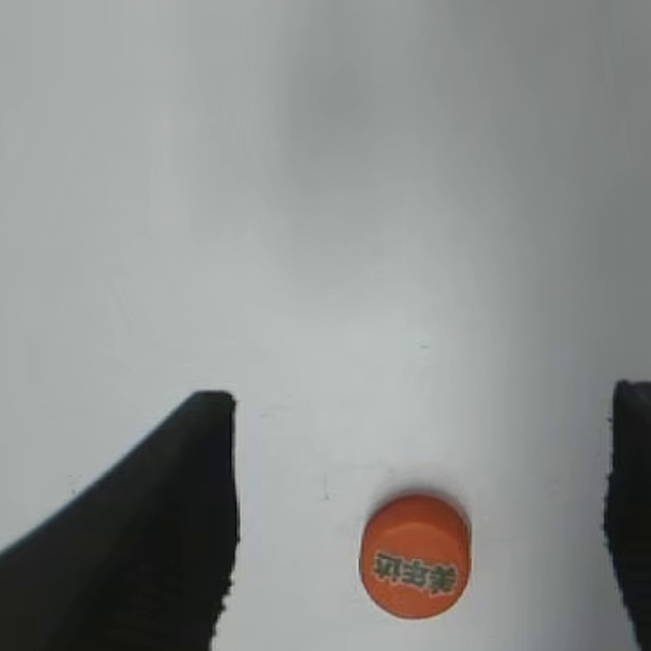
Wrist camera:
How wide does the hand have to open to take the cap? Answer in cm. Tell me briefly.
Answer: Close to 2.8 cm.
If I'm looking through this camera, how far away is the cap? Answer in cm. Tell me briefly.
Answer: Roughly 21.6 cm.
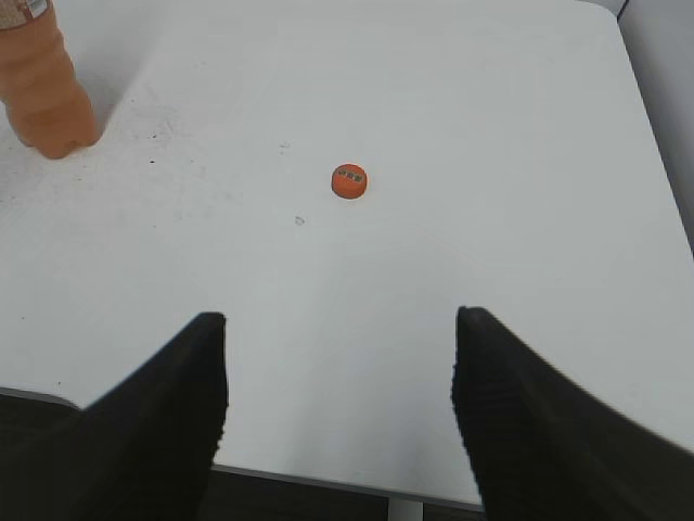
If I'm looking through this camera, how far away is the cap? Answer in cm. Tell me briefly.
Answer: Roughly 42.3 cm.
